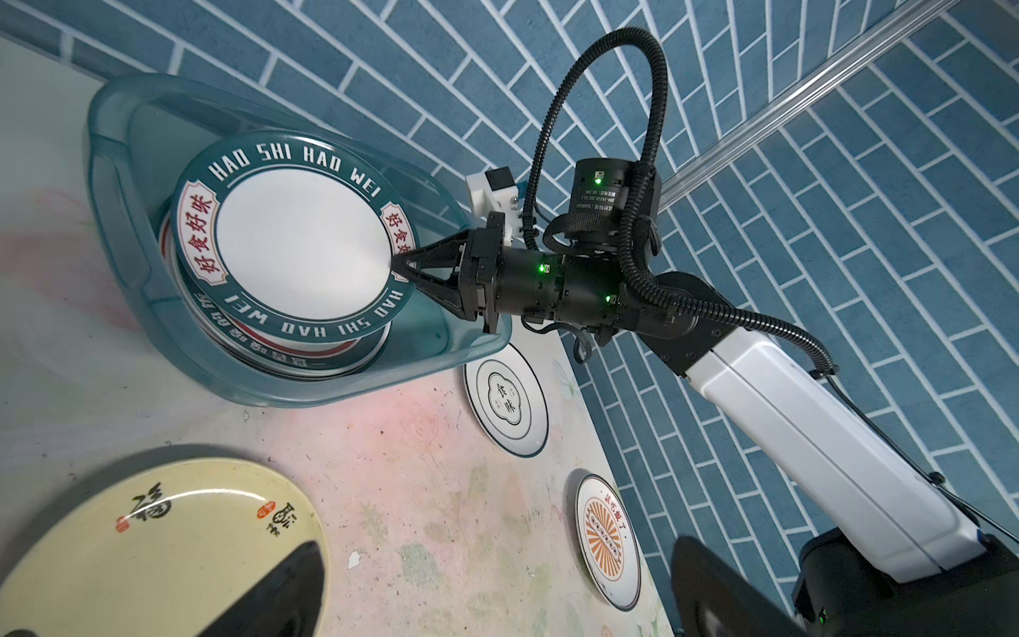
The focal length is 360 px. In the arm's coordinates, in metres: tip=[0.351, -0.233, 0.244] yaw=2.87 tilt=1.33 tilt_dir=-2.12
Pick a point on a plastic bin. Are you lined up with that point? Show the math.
Plastic bin: at (127, 220)
Spot straight below the gripper: (210, 623)
Offset right in the picture ≈ -0.140 m
Offset up in the picture ≈ 0.154 m
Picture right, in the arm's axes = (cos(yaw), sin(yaw)) = (cos(2.87), sin(2.87)) = (-0.963, 0.268)
Picture up, in the arm's axes = (-sin(yaw), cos(yaw)) = (-0.268, -0.963)
Move = offset right * picture right + offset up * picture up = -0.140 * (-0.963, 0.268) + 0.154 * (-0.268, -0.963) = (0.094, -0.186) m
Target = tip + move = (0.351, -0.233) + (0.094, -0.186) = (0.445, -0.419) m
Length of the move = sqrt(0.094^2 + (-0.186)^2) = 0.208 m
Lined up (within 0.02 m)? 0.208 >= 0.02, so no
